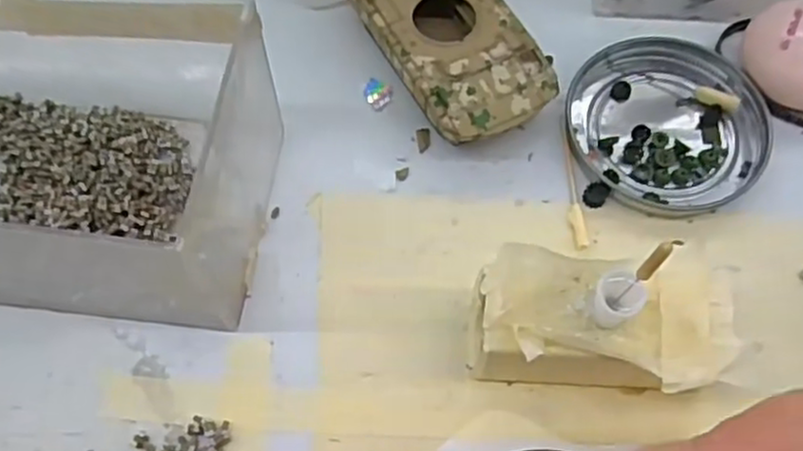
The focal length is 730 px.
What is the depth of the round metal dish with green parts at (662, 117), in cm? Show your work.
Opposite edges: (564, 124), (771, 124)
Actual size ≈ 8.3 cm
Apparent size = 771 - 564 = 207 px
Depth = focal length * actual size / apparent size = 730 * 8.3 / 207 = 29.3 cm
